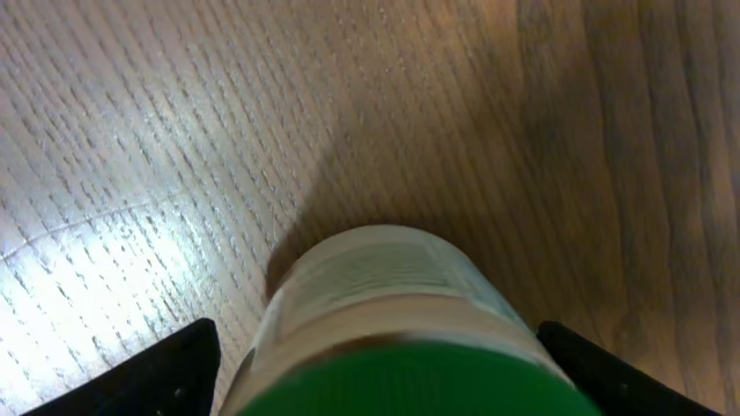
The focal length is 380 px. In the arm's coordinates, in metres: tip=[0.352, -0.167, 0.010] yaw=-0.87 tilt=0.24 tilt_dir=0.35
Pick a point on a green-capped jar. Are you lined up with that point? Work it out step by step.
Green-capped jar: at (382, 272)
Where the gripper would land: (363, 302)
Gap right in the image ≈ 0.002 m
Gap up in the image ≈ 0.023 m
Image right, in the arm's axes = (cos(yaw), sin(yaw)) = (cos(-0.87), sin(-0.87)) = (0.645, -0.764)
Image up, in the arm's axes = (-sin(yaw), cos(yaw)) = (0.764, 0.645)
Move = gap right × image right + gap up × image up = 0.002 × (0.645, -0.764) + 0.023 × (0.764, 0.645) = (0.019, 0.013) m
Target = tip + move = (0.352, -0.167) + (0.019, 0.013) = (0.371, -0.154) m
Distance to move = √(0.019² + 0.013²) = 0.023 m
Lined up (within 0.02 m)? 0.023 ≥ 0.02, so no
